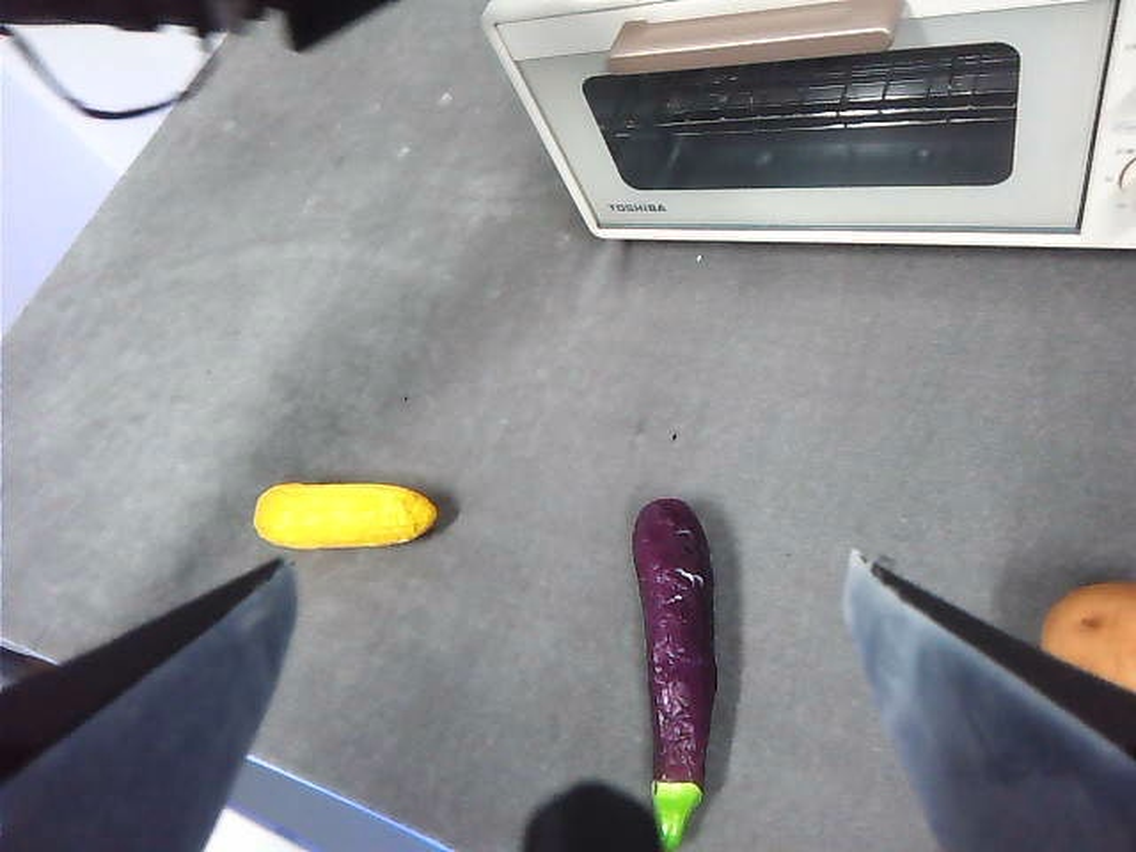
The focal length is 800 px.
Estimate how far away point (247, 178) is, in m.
0.823
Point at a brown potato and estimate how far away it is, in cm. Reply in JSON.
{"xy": [1090, 625], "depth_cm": 32.1}
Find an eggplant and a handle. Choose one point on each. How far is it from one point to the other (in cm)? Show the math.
Eggplant: at (668, 540), depth ≈ 41.6 cm
Handle: at (838, 27), depth ≈ 33.9 cm
Difference in the image plane ≈ 23.7 cm
Depth difference = 41.6 - 33.9 = 7.7 cm
Straight-line distance = √(difference in the image plane² + depth difference²) = √(23.7² + 7.7²) = 24.9 cm
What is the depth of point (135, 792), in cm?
8.8
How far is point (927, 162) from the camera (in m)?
0.416
